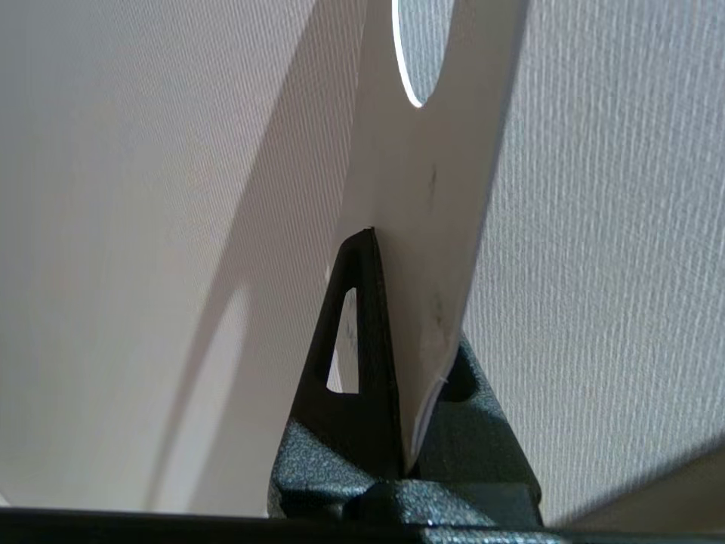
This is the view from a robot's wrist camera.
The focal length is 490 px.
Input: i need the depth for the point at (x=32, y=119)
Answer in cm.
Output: 19.5 cm.
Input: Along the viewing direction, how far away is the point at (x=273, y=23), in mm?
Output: 118 mm.
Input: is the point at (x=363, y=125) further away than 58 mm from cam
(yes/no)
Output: Yes.
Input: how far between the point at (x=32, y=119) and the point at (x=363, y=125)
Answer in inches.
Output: 6.4 in.
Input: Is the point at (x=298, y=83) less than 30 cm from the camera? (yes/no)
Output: Yes.
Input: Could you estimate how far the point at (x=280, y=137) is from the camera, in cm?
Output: 13.3 cm.
